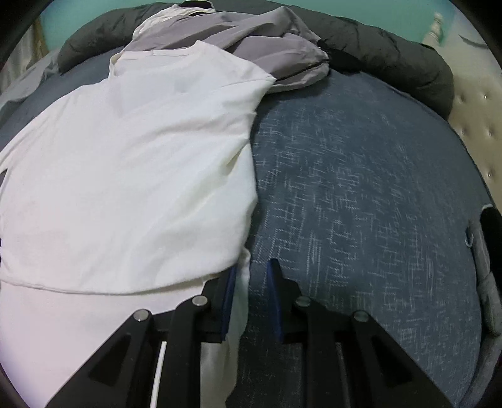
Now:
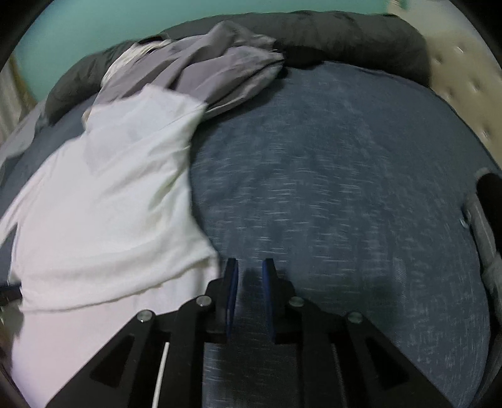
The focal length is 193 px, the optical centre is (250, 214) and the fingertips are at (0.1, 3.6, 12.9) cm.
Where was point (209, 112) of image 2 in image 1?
[275, 86]
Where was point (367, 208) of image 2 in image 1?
[408, 211]
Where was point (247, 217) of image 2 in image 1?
[321, 198]
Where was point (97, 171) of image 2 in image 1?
[127, 116]
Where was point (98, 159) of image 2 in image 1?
[129, 104]
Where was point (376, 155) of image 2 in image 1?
[410, 169]
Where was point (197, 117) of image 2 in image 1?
[267, 87]
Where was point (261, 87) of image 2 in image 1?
[317, 79]
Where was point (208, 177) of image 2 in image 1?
[277, 149]
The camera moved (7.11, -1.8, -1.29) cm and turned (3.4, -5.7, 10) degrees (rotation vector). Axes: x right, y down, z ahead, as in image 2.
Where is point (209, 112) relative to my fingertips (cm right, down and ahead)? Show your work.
Match in image 1: (275, 86)
Lens distortion: large, but it has little effect on this depth
With the camera's turn undone = (275, 86) rotated by (-3.4, 5.7, -10) degrees = (272, 97)
Shift in x = 272 - 209 = 63 px
Pixels from centre = 272 - 250 = 22 px
Depth = (focal length * move right - pixels from centre * move ahead) / shift = (193 * 7.11 - 22 * (-1.29)) / 63 = (1372.23 - (-28.38)) / 63 = 1400.61 / 63 = 22.2 cm
Right of the camera: about -5.3 cm
Down from the camera: about -13.3 cm
Offset = (right, down, depth) - fingertips = (-5.3, -13.3, 22.2) - (0.1, 3.6, 12.9) = (-5.4, -16.9, 9.3) cm
Between the fingers? no
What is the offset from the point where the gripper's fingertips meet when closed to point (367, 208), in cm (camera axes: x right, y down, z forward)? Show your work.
Match in image 1: (408, 211)
Lens distortion: too large to triangulate
Estimated depth: about 14.5 cm
Right of the camera: about 10.2 cm
Down from the camera: about -0.5 cm
Offset = (right, down, depth) - fingertips = (10.2, -0.5, 14.5) - (0.1, 3.6, 12.9) = (10.1, -4.1, 1.6) cm
Between the fingers? no
